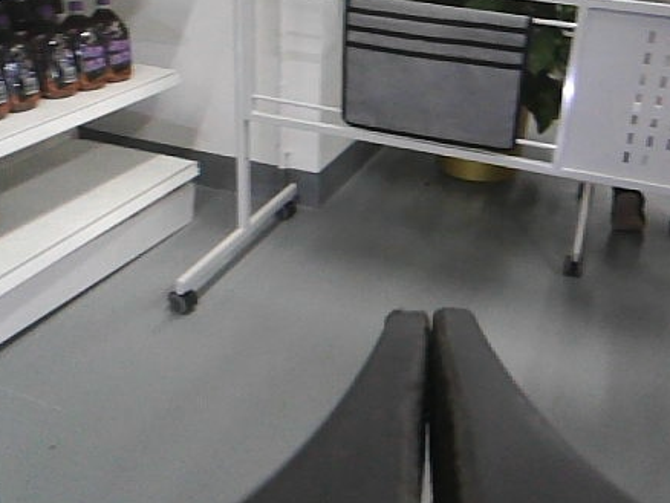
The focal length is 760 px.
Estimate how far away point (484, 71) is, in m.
1.570
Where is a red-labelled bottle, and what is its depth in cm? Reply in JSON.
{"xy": [87, 46], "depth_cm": 174.7}
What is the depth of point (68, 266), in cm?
170.9
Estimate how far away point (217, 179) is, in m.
2.336
